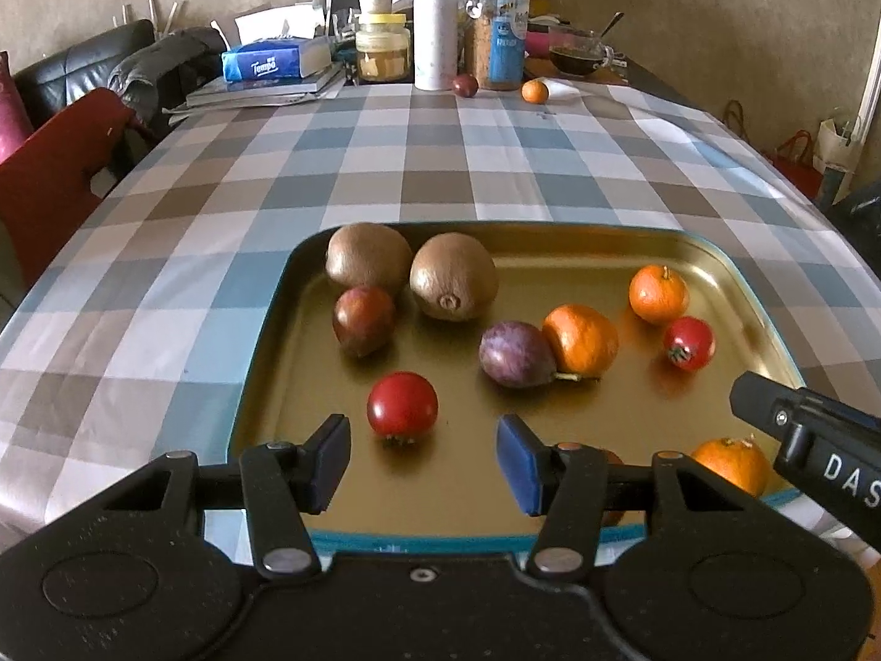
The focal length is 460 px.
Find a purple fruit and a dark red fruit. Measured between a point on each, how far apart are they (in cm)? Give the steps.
Purple fruit: at (516, 353), depth ≈ 22.9 cm
Dark red fruit: at (363, 320), depth ≈ 24.9 cm
Offset in the image plane ≈ 8.1 cm
Depth offset = 24.9 - 22.9 = 2.0 cm
Total distance = sqrt(offset in the image plane^2 + depth offset^2) = sqrt(8.1^2 + 2.0^2) = 8.3 cm
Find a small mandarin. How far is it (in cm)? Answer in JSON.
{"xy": [534, 92], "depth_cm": 58.1}
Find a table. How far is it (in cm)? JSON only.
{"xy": [359, 160], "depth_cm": 45.3}
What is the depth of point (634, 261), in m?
0.317
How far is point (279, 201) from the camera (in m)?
0.400
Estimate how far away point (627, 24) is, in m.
1.439
